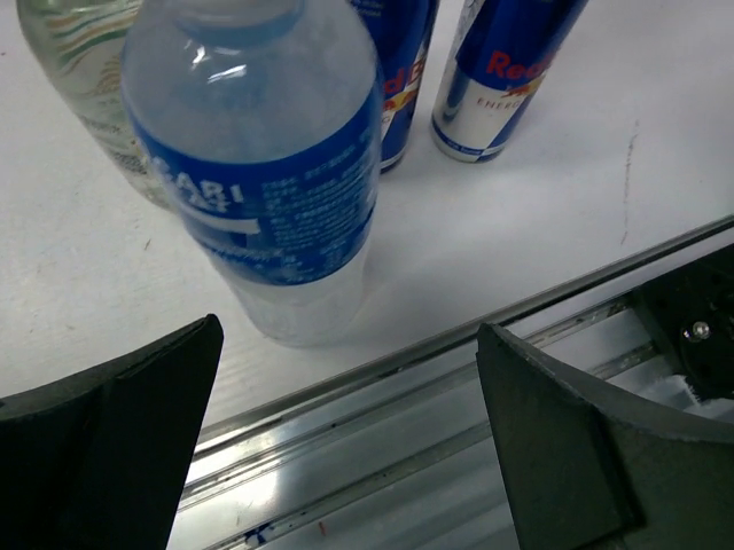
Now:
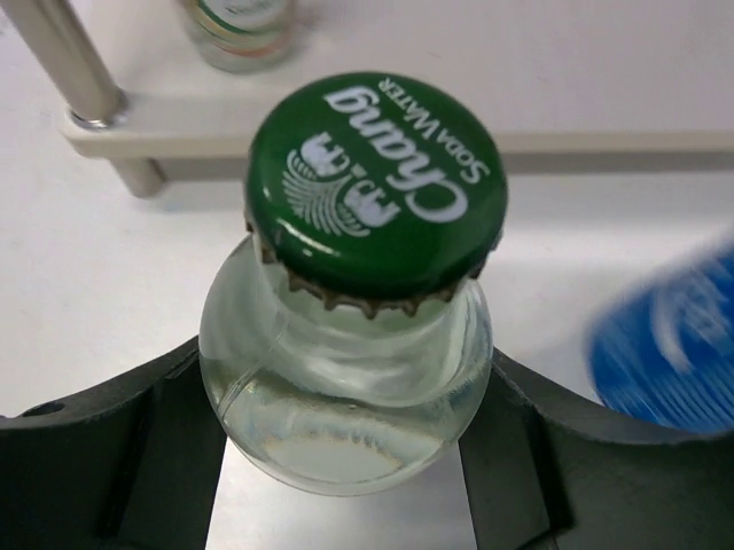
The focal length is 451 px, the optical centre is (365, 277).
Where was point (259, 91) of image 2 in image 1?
out of view
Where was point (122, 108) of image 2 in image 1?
out of view
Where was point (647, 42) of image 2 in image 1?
out of view
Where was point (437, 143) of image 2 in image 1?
out of view
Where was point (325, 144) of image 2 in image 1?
out of view
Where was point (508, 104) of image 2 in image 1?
out of view
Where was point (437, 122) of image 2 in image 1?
moved
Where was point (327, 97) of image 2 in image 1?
out of view
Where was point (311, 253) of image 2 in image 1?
out of view
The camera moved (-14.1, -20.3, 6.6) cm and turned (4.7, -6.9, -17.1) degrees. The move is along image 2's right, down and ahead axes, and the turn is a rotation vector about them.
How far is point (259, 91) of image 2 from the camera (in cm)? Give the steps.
Same point in image 1: out of view, so can't triangulate
Depth by eye ≈ 24.4 cm
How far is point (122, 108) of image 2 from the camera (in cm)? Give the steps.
Same point in image 1: out of view, so can't triangulate
Depth by eye ≈ 23.2 cm
